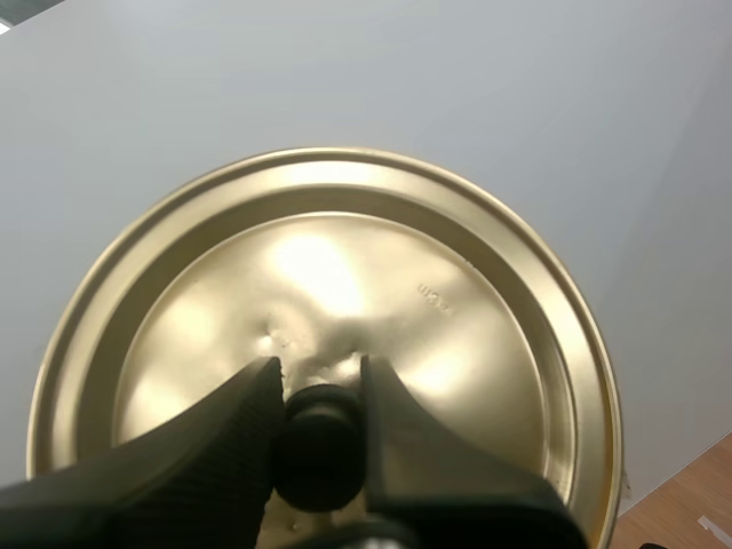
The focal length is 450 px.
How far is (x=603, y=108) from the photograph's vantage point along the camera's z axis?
43.3cm

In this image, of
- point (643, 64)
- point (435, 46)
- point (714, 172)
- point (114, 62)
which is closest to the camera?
point (114, 62)

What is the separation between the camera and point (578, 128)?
1.413 ft

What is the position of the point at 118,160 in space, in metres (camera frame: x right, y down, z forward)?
(-0.196, -0.086, 0.337)

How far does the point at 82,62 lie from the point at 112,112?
0.123 ft

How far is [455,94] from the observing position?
0.39 m

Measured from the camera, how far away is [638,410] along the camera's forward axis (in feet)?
1.85

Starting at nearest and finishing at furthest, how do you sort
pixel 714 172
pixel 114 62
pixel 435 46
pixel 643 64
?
pixel 114 62 < pixel 435 46 < pixel 643 64 < pixel 714 172

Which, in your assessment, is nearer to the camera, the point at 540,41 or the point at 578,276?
the point at 540,41

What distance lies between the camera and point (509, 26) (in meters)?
0.39

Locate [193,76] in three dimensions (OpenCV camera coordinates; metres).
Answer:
(-0.138, -0.152, 0.339)

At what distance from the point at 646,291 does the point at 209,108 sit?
1.631ft

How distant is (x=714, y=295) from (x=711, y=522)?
0.28 meters

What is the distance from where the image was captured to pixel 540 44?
39.9 centimetres

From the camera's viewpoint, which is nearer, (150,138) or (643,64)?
(150,138)

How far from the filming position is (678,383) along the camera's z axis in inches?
22.51

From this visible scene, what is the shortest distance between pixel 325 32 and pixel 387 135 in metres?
0.09

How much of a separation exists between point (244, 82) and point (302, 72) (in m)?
0.05

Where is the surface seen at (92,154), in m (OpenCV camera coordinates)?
(-0.213, -0.089, 0.332)

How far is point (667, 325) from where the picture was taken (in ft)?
1.76

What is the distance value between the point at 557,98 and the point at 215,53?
0.30 m

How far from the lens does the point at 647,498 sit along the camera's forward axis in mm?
611

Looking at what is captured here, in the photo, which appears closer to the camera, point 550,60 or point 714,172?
point 550,60
